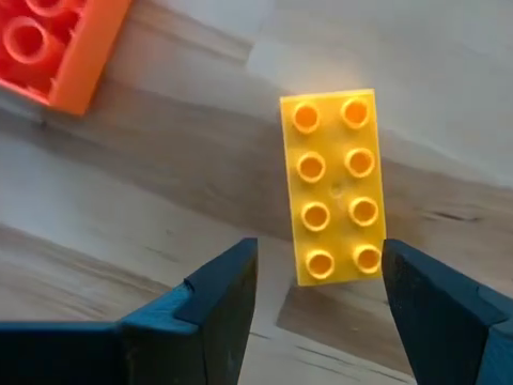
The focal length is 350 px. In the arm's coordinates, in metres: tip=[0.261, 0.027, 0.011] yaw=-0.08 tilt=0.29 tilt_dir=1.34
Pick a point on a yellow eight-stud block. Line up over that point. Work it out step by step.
Yellow eight-stud block: at (333, 186)
Going straight down, the gripper lands at: (323, 251)
Error right in the picture: about 0.003 m
Error up in the picture: about 0.021 m
Picture right, in the arm's axes = (cos(yaw), sin(yaw)) = (cos(-0.08), sin(-0.08)) = (0.997, -0.080)
Picture up, in the arm's axes = (-sin(yaw), cos(yaw)) = (0.080, 0.997)
Move = error right * picture right + error up * picture up = 0.003 * (0.997, -0.080) + 0.021 * (0.080, 0.997) = (0.005, 0.021) m
Target = tip + move = (0.261, 0.027) + (0.005, 0.021) = (0.266, 0.048) m
Distance to move = sqrt(0.005^2 + 0.021^2) = 0.022 m
Lined up before the move (within 0.02 m)? 0.022 >= 0.02, so no
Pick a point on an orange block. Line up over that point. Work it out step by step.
Orange block: at (41, 44)
Going straight down, the gripper lands at: (323, 251)
Error right in the picture: about -0.093 m
Error up in the picture: about 0.068 m
Picture right, in the arm's axes = (cos(yaw), sin(yaw)) = (cos(-0.08), sin(-0.08)) = (0.997, -0.080)
Picture up, in the arm's axes = (-sin(yaw), cos(yaw)) = (0.080, 0.997)
Move = error right * picture right + error up * picture up = -0.093 * (0.997, -0.080) + 0.068 * (0.080, 0.997) = (-0.087, 0.075) m
Target = tip + move = (0.261, 0.027) + (-0.087, 0.075) = (0.174, 0.102) m
Distance to move = sqrt((-0.087)^2 + 0.075^2) = 0.115 m
Lined up before the move (within 0.02 m)? 0.115 >= 0.02, so no
